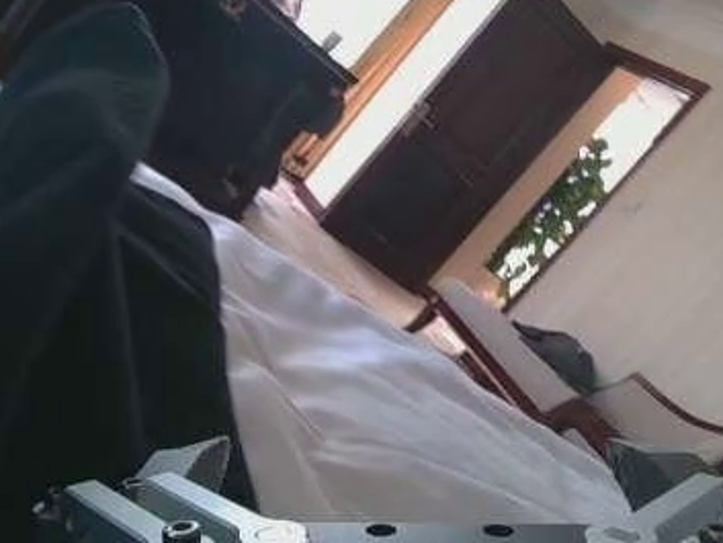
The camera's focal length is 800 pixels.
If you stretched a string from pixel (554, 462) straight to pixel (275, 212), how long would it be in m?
3.75
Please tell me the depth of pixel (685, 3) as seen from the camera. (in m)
4.73
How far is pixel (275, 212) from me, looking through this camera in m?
4.42
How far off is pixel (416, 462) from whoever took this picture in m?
0.43
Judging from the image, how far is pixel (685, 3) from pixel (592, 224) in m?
1.49
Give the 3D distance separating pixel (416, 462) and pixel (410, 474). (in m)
0.02
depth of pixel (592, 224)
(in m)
4.53
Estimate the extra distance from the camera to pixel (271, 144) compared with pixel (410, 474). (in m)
2.87
